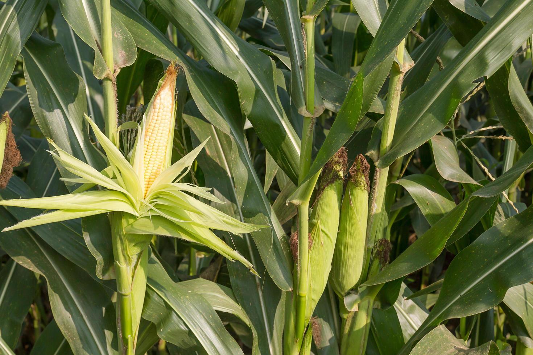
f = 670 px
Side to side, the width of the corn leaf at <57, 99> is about 8.0 cm.
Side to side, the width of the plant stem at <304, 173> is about 2.1 cm.
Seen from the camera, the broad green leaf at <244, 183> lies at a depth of 95.3 cm.
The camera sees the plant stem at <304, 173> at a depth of 90.8 cm.
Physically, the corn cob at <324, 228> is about 24.6 cm in length.
